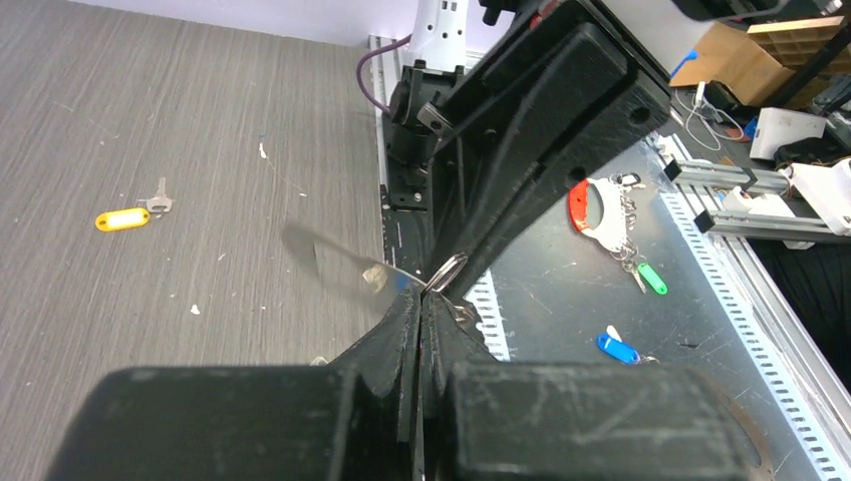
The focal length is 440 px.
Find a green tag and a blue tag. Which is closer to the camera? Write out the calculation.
Green tag: pixel (645, 270), depth: about 58.7 cm
Blue tag: pixel (618, 350), depth: about 49.6 cm
Depths: 49.6 < 58.7
Closer: blue tag
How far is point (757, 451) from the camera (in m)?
0.47
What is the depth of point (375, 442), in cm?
5.4
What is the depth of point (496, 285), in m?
0.52
